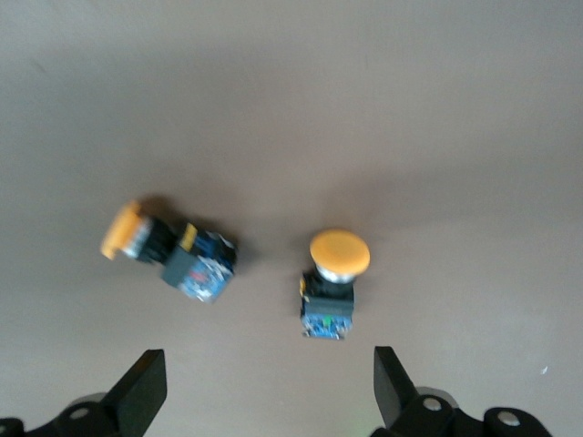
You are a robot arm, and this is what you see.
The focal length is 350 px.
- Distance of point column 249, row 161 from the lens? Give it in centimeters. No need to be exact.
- 22 centimeters from the camera.
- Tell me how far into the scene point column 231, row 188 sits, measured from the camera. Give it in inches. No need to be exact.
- The depth is 9 inches.
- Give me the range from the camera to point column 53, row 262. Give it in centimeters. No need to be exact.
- It's roughly 26 centimeters from the lens.
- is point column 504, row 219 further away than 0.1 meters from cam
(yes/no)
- Yes
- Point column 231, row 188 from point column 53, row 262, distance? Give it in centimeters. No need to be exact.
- It comes to 15 centimeters.
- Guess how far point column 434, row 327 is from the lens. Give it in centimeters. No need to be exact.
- That's 29 centimeters.
